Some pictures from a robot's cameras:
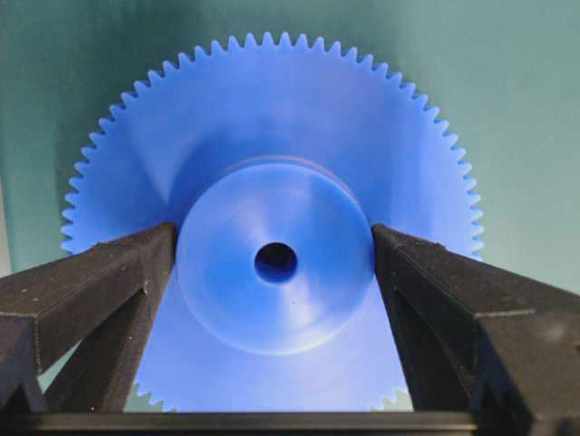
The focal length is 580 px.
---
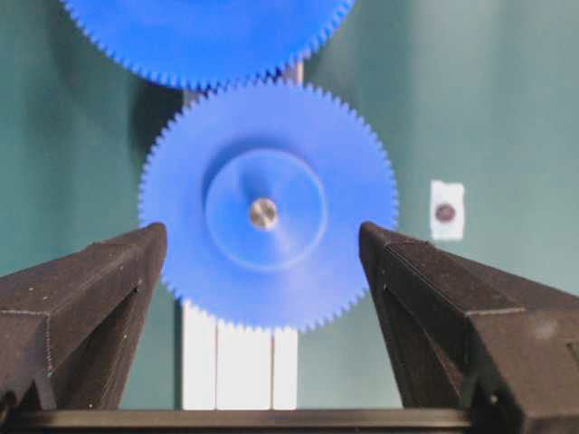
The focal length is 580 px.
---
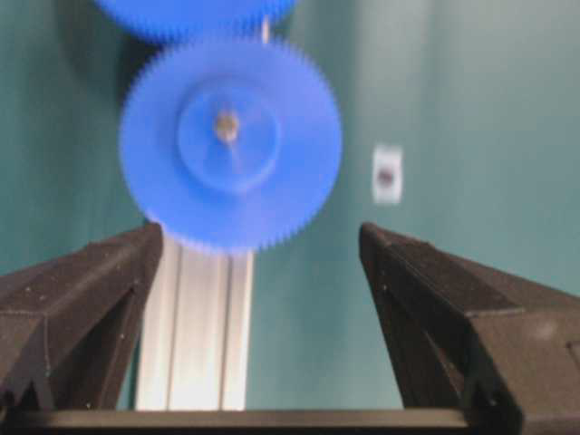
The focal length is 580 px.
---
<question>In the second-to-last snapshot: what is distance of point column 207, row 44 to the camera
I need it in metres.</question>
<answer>Approx. 0.270 m.</answer>
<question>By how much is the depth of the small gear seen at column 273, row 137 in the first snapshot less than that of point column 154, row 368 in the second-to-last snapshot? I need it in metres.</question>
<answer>0.177 m.</answer>
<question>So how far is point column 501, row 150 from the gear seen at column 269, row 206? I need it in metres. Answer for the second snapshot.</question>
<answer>Approx. 0.149 m.</answer>
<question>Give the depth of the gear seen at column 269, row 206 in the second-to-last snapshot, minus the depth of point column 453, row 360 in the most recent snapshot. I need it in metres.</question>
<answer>0.138 m.</answer>
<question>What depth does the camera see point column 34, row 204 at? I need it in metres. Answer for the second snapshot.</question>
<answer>Approx. 0.327 m.</answer>
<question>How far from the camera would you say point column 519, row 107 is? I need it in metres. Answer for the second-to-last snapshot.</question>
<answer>Approx. 0.313 m.</answer>
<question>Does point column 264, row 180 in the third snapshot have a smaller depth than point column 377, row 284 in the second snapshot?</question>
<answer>No.</answer>
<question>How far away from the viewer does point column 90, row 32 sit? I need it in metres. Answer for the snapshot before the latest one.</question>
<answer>Approx. 0.268 m.</answer>
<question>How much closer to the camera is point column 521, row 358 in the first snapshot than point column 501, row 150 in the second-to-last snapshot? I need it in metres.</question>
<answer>0.226 m.</answer>
